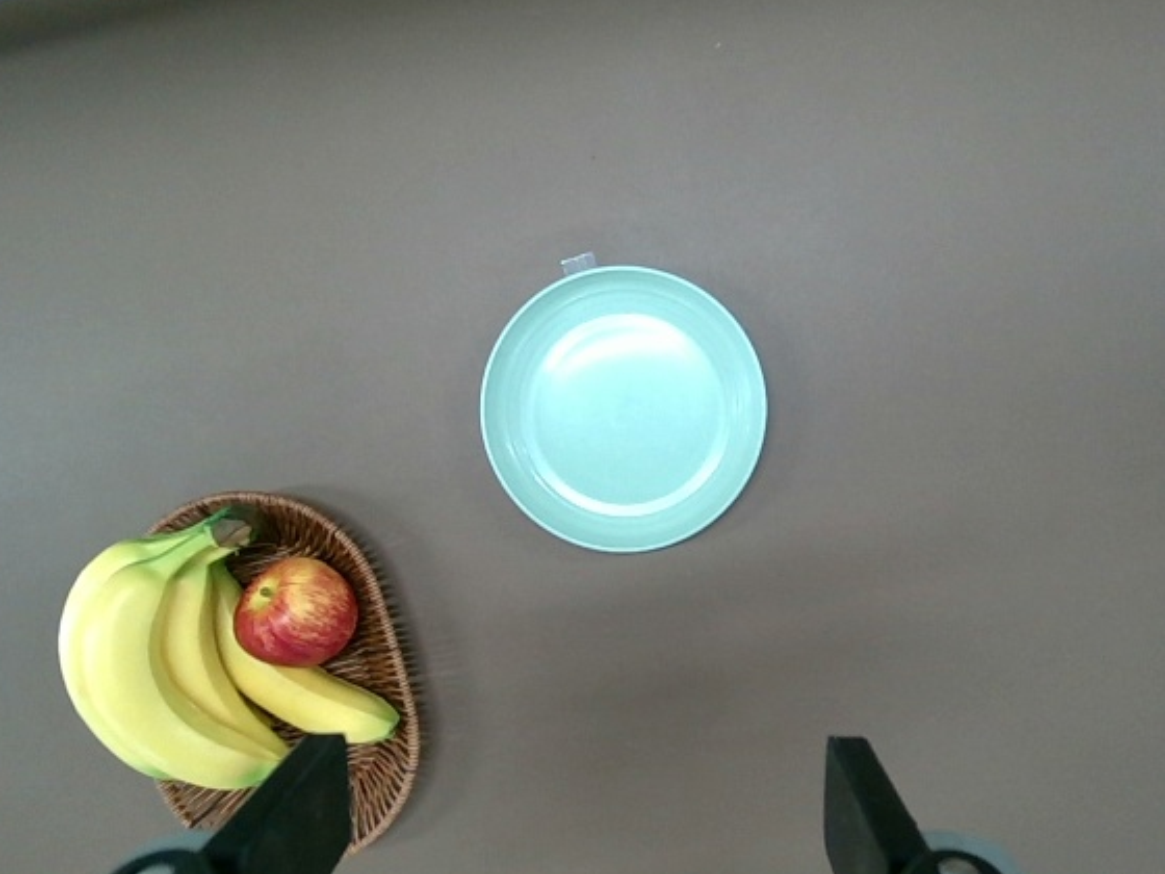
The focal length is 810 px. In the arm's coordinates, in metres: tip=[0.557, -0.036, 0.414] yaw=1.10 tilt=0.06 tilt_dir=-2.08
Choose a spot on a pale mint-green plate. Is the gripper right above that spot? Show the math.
Pale mint-green plate: pixel (623, 386)
Spot straight below the gripper: (665, 485)
Error right in the picture ≈ -0.029 m
Error up in the picture ≈ 0.072 m
Picture right, in the arm's axes = (cos(yaw), sin(yaw)) = (cos(1.10), sin(1.10)) = (0.454, 0.891)
Picture up, in the arm's axes = (-sin(yaw), cos(yaw)) = (-0.891, 0.454)
Move = error right × picture right + error up × picture up = -0.029 × (0.454, 0.891) + 0.072 × (-0.891, 0.454) = (-0.077, 0.007) m
Goal = tip + move = (0.557, -0.036) + (-0.077, 0.007) = (0.480, -0.029) m
Distance to move = √((-0.077)² + 0.007²) = 0.077 m
Lined up (within 0.02 m)? 0.077 ≥ 0.02, so no
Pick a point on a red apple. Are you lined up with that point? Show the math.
Red apple: pixel (294, 621)
Spot straight below the gripper: (665, 485)
Error right in the picture ≈ -0.245 m
Error up in the picture ≈ -0.077 m
Picture right, in the arm's axes = (cos(yaw), sin(yaw)) = (cos(1.10), sin(1.10)) = (0.454, 0.891)
Picture up, in the arm's axes = (-sin(yaw), cos(yaw)) = (-0.891, 0.454)
Move = error right × picture right + error up × picture up = -0.245 × (0.454, 0.891) + (-0.077) × (-0.891, 0.454) = (-0.043, -0.253) m
Goal = tip + move = (0.557, -0.036) + (-0.043, -0.253) = (0.514, -0.289) m
Distance to move = √((-0.043)² + (-0.253)²) = 0.257 m
Lined up (within 0.02 m)? 0.257 ≥ 0.02, so no
